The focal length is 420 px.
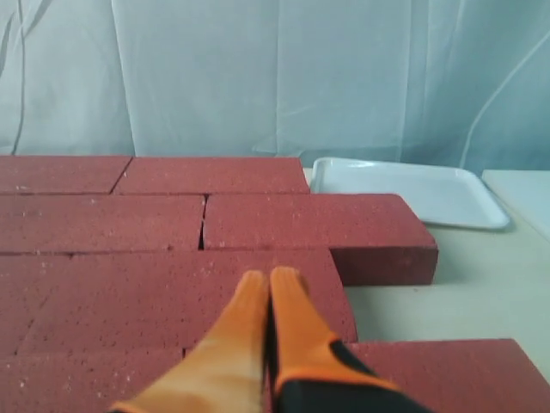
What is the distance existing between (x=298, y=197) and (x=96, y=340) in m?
0.271

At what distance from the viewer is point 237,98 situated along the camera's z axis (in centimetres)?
70.8

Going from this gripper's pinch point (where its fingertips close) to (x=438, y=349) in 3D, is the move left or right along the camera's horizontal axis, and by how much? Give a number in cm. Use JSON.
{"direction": "right", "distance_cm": 11.5}

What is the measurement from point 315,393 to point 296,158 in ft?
1.874

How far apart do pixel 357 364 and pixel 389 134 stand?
28.37 inches

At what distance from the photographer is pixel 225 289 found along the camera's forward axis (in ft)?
1.137

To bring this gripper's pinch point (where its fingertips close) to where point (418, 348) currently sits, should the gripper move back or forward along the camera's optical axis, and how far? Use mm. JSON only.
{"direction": "forward", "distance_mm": 177}

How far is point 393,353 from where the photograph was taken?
0.292 m

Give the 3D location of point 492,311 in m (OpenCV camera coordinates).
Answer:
(0.213, 0.119, 0.415)

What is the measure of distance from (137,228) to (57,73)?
389 mm

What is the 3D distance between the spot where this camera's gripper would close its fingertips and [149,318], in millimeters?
225

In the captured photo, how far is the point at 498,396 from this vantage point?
26.6cm

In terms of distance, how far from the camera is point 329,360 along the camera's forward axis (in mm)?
74

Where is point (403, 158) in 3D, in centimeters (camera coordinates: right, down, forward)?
(23.9, -5.5, 78.0)

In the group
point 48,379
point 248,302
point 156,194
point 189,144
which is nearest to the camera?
point 248,302

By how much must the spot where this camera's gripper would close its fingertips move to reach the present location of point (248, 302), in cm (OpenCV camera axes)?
(-0.5, -0.7, -2.6)

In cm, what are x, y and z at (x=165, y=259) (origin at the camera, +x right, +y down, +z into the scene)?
(-9.7, 6.4, 38.1)

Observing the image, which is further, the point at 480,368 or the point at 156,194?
the point at 156,194

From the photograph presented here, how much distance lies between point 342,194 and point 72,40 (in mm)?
476

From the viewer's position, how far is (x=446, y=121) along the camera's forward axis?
0.752m

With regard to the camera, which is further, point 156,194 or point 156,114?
point 156,114

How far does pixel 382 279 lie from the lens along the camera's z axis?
0.436 m

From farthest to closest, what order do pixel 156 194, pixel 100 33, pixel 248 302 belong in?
pixel 100 33, pixel 156 194, pixel 248 302

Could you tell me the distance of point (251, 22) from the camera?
2.145 ft

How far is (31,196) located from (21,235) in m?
0.086

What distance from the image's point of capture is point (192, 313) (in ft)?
1.055

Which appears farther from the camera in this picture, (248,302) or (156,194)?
(156,194)
